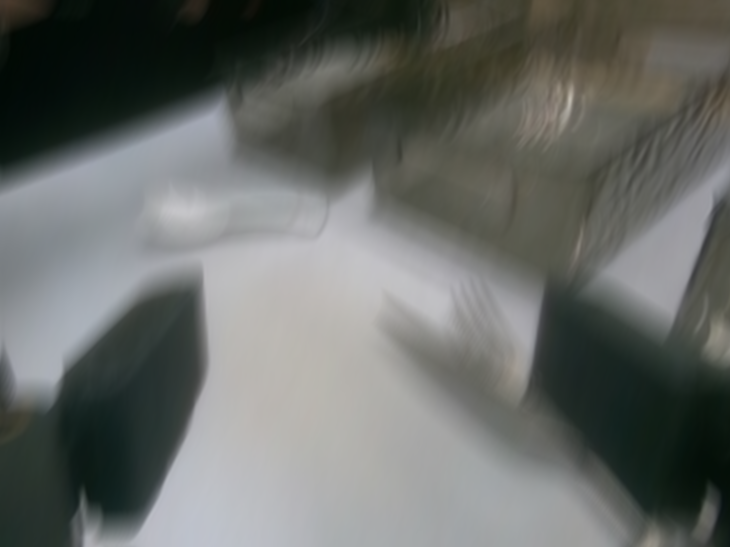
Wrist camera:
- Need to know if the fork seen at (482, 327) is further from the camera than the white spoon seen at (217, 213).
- no
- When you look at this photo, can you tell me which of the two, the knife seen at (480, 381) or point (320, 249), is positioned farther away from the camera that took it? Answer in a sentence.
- I'd go with point (320, 249).
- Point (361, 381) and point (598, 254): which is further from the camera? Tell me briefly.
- Probably point (598, 254).
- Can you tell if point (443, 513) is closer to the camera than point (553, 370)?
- no
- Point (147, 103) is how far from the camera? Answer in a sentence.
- It's about 103.4 cm away.
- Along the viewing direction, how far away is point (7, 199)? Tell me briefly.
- Depth: 43.2 cm.
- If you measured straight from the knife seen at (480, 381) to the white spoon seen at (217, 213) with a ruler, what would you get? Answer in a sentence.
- I get 22.9 cm.
